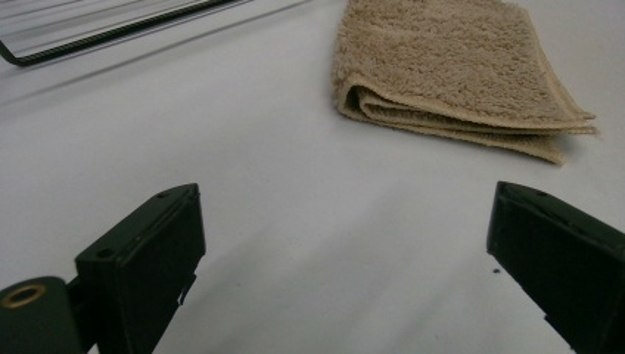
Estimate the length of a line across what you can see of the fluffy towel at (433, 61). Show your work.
Real span ≈ 12.6 cm
Edge pixels: (338, 40), (565, 90)
Span in the image = √((565 − 338)² + (90 − 40)²) = 232 px
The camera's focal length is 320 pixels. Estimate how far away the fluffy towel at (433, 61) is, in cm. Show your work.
Distance = focal length × real span / span in the image = 320 × 12.6 / 232 = 17.4 cm
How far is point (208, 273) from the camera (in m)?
0.113
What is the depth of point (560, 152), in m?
0.161
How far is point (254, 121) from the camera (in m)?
0.157
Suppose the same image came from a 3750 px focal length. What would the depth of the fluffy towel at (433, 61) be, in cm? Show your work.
Distance = focal length × real span / span in the image = 3750 × 12.6 / 232 = 203.7 cm
